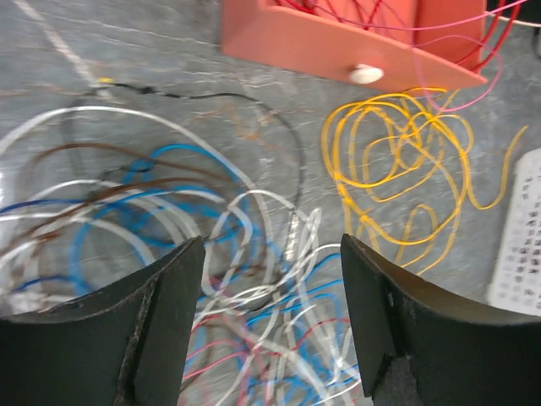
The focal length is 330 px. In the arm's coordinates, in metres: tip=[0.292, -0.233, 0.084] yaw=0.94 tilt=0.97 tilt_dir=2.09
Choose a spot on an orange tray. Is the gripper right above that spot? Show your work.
Orange tray: pixel (267, 33)
Spot straight below the gripper: (214, 231)
Error right in the image ≈ 0.013 m
Error up in the image ≈ 0.109 m
Image right, in the arm's axes = (cos(yaw), sin(yaw)) = (cos(0.94), sin(0.94)) = (0.590, 0.808)
Image up, in the arm's axes = (-sin(yaw), cos(yaw)) = (-0.808, 0.590)
Move = error right × image right + error up × image up = 0.013 × (0.590, 0.808) + 0.109 × (-0.808, 0.590) = (-0.080, 0.075) m
New position = tip + move = (0.292, -0.233) + (-0.080, 0.075) = (0.212, -0.158) m
Distance to move = √((-0.080)² + 0.075²) = 0.110 m
Lined up (within 0.02 m)? 0.110 ≥ 0.02, so no
